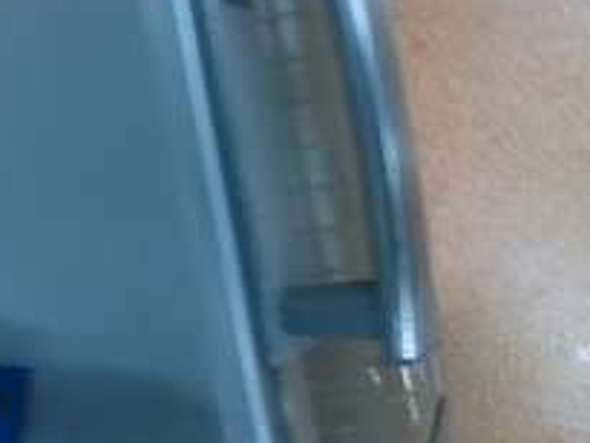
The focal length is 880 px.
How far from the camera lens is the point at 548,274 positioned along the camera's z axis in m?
0.483

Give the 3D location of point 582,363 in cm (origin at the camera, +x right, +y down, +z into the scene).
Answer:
(15.4, 7.6, 48.7)

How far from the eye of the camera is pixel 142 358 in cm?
26.5

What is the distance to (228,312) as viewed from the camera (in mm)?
260

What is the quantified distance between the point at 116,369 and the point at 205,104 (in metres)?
0.084

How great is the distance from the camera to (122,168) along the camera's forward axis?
257mm

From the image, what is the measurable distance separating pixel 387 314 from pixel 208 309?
0.054m

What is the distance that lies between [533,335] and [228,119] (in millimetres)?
292

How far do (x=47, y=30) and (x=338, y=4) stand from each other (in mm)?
87

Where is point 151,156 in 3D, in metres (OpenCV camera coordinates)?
(-0.042, -0.019, 0.255)

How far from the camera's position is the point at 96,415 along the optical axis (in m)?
0.270

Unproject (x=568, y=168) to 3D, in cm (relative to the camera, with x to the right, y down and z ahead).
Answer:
(14.4, -2.9, 47.3)

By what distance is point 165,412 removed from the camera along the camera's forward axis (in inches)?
10.49

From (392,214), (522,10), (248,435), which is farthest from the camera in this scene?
(522,10)

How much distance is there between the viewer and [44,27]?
0.254 m

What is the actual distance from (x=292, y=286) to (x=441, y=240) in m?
0.237

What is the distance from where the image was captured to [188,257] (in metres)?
0.258

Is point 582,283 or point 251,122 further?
point 582,283

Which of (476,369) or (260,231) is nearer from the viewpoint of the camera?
(260,231)

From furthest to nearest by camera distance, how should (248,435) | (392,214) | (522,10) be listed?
(522,10), (248,435), (392,214)

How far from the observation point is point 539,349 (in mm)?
490

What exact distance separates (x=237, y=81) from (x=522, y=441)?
0.324 meters
